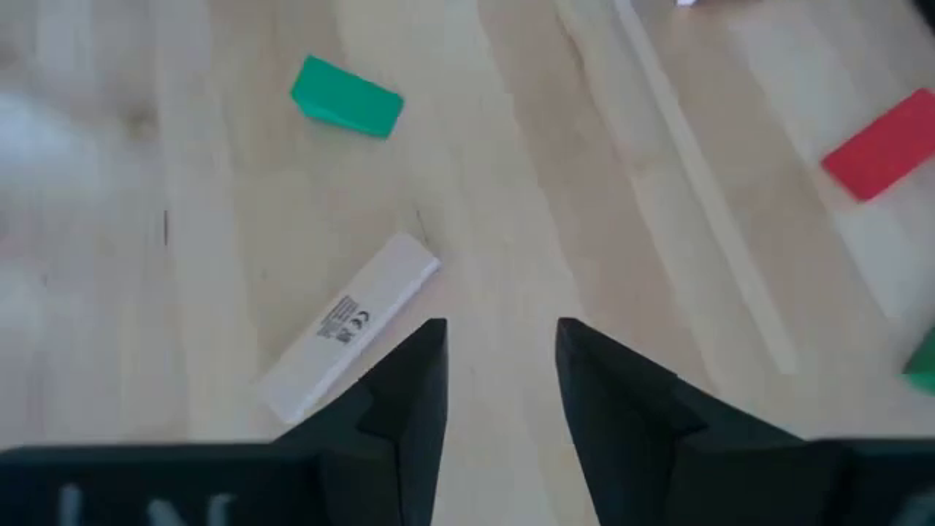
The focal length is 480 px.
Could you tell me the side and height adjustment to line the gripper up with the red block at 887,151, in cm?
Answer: right: 20.9 cm, up: 2.4 cm
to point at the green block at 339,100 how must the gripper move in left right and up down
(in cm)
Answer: left: 9.0 cm, up: 4.6 cm
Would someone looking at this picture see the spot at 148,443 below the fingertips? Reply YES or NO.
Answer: YES
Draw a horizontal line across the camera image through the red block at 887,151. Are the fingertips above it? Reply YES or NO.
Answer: NO
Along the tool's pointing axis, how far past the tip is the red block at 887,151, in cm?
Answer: 15.4 cm
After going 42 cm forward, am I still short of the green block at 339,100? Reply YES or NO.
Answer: NO
